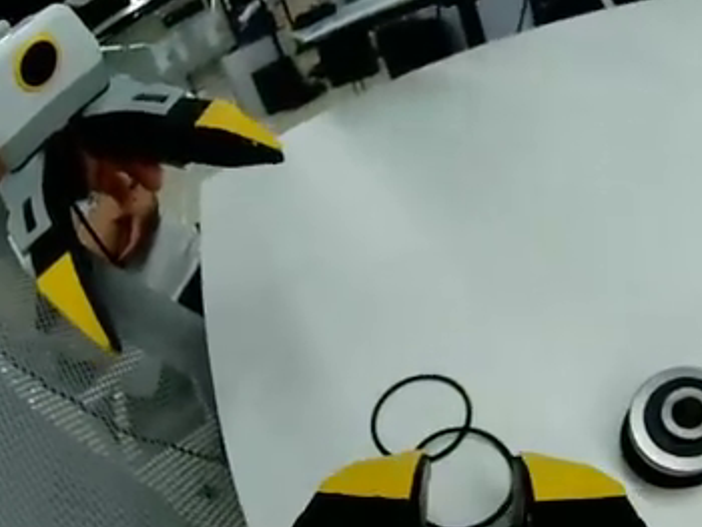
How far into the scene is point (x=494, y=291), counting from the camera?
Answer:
About 7.9 inches from the camera.
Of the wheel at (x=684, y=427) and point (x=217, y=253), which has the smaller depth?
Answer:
The wheel at (x=684, y=427), by the look of it.
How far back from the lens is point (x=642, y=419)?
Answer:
4.2 inches or so.
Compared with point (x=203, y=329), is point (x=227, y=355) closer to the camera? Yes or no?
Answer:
yes
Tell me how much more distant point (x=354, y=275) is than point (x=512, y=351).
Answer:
Something like 3.4 inches.
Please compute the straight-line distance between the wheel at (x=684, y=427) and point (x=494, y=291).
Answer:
Roughly 4.6 inches in a straight line.
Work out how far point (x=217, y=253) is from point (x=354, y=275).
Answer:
approx 6.1 inches
